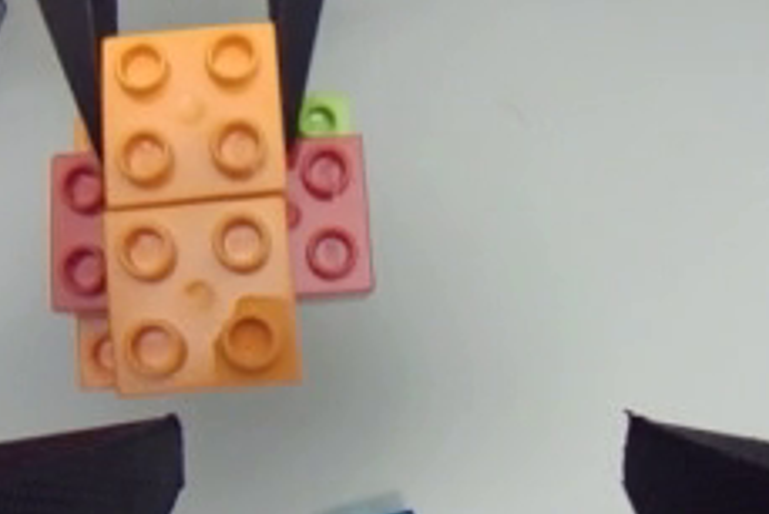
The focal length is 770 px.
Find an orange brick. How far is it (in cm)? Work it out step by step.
Position in the image: (199, 277)
Edges: (112, 304), (290, 288)
Apparent size = sqrt((290 - 112)^2 + (304 - 288)^2) = 179 px
True size: about 3.0 cm
Depth = focal length * true size / apparent size = 770 * 3.0 / 179 = 12.9 cm
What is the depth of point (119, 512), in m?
0.091
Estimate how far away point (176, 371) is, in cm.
11.8
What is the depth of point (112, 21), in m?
0.139
